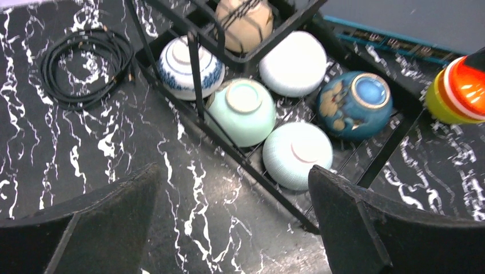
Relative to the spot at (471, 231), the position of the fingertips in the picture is higher.
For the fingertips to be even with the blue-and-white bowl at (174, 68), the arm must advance 255 mm.
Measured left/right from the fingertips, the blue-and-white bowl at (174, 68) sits 99 mm to the left.
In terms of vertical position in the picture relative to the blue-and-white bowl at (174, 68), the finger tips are further down.
